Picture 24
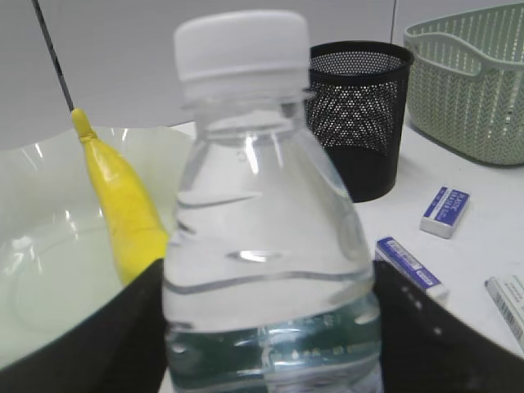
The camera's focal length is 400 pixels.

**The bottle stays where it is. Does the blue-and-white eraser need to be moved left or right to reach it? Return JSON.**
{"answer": "left"}

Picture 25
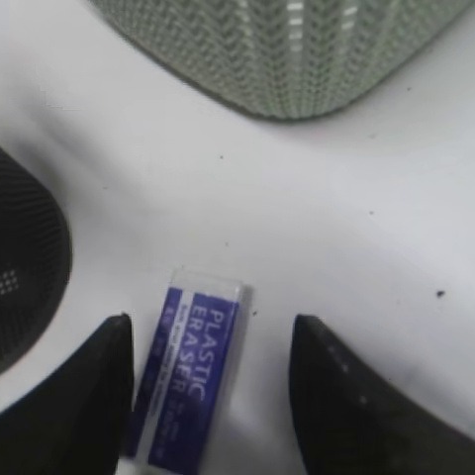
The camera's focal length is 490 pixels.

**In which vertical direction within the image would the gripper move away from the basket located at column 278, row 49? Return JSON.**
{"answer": "down"}

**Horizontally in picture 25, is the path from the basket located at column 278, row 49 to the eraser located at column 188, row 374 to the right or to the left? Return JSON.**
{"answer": "left"}

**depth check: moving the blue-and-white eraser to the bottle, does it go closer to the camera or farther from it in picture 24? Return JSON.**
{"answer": "closer"}

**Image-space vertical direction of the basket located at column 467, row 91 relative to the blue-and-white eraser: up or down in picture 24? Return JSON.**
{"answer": "up"}

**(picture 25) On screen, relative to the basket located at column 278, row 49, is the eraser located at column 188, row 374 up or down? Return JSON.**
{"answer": "down"}

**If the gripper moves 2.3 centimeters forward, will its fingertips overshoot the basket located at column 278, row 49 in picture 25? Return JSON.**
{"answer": true}

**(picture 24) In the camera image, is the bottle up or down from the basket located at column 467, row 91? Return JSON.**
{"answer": "down"}

